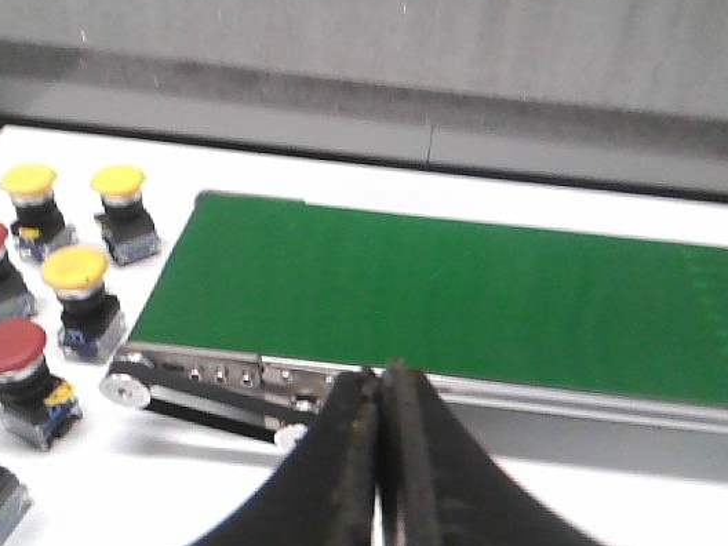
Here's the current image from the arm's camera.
### Is pixel (203, 72) nearer than 10 in to the camera or not?
nope

### What's the distance to pixel (581, 310) from the camera position in inches?
Somewhere near 16.7 in.

### Pixel (128, 414) or pixel (299, 65), farther from camera?
It would be pixel (299, 65).

### Estimate the distance from the camera to pixel (323, 71). Use inches.
It's 23.5 in away.

